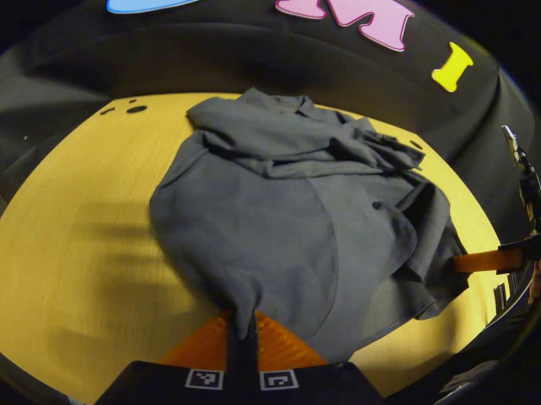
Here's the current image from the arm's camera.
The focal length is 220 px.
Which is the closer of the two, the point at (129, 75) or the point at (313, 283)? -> The point at (313, 283) is closer to the camera.
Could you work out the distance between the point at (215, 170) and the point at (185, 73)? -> 42.2 cm
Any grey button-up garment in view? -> yes
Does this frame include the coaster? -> no
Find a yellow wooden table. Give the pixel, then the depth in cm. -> (71, 243), 14.5 cm
